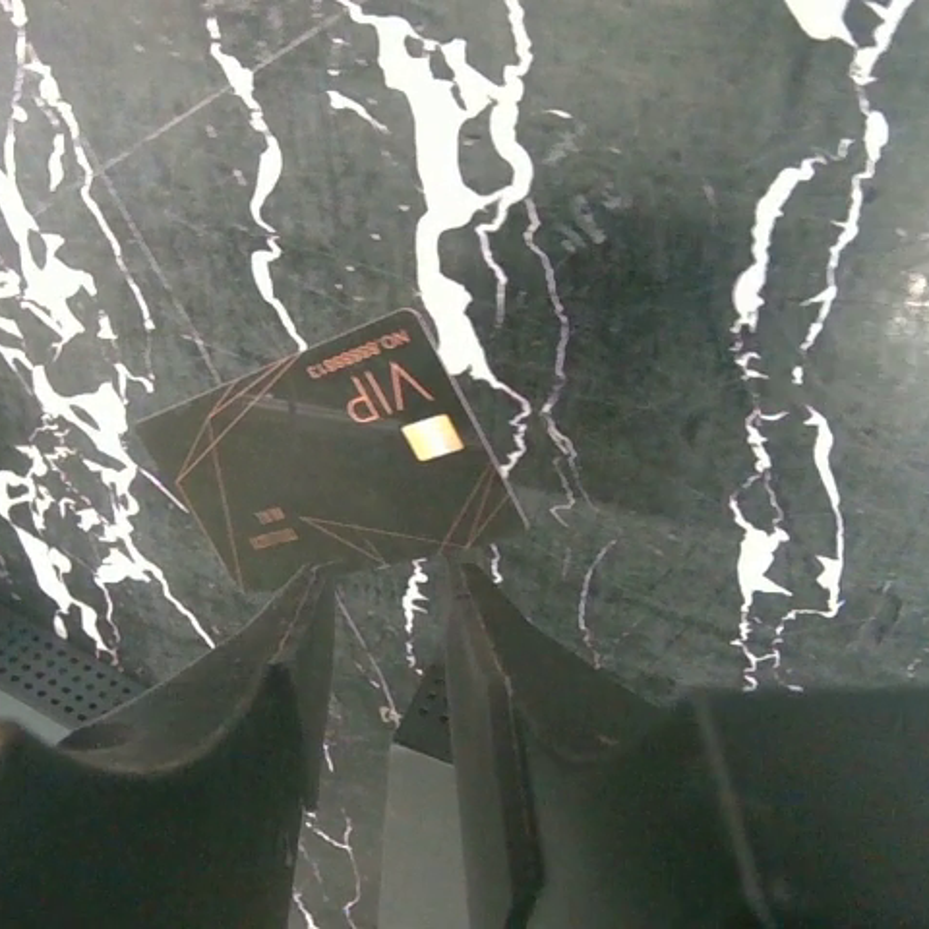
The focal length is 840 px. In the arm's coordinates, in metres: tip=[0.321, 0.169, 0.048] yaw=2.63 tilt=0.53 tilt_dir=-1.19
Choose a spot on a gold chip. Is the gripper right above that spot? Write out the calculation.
Gold chip: pixel (434, 436)
Spot straight below the gripper: (455, 484)
Gap right in the picture ≈ -0.005 m
Gap up in the picture ≈ 0.011 m
Picture right, in the arm's axes = (cos(yaw), sin(yaw)) = (cos(2.63), sin(2.63)) = (-0.872, 0.490)
Picture up, in the arm's axes = (-sin(yaw), cos(yaw)) = (-0.490, -0.872)
Move = gap right * picture right + gap up * picture up = -0.005 * (-0.872, 0.490) + 0.011 * (-0.490, -0.872) = (-0.001, -0.012) m
New position = tip + move = (0.321, 0.169) + (-0.001, -0.012) = (0.320, 0.157) m
Distance to move = sqrt((-0.001)^2 + (-0.012)^2) = 0.012 m
Lined up (within 0.02 m)? 0.012 < 0.02, so yes
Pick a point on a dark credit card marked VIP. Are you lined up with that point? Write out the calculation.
Dark credit card marked VIP: pixel (326, 463)
Spot straight below the gripper: (455, 484)
Gap right in the picture ≈ -0.030 m
Gap up in the picture ≈ -0.001 m
Picture right, in the arm's axes = (cos(yaw), sin(yaw)) = (cos(2.63), sin(2.63)) = (-0.872, 0.490)
Picture up, in the arm's axes = (-sin(yaw), cos(yaw)) = (-0.490, -0.872)
Move = gap right * picture right + gap up * picture up = -0.030 * (-0.872, 0.490) + (-0.001) * (-0.490, -0.872) = (0.027, -0.014) m
New position = tip + move = (0.321, 0.169) + (0.027, -0.014) = (0.348, 0.155) m
Distance to move = sqrt(0.027^2 + (-0.014)^2) = 0.030 m
Lined up (within 0.02 m)? 0.030 >= 0.02, so no
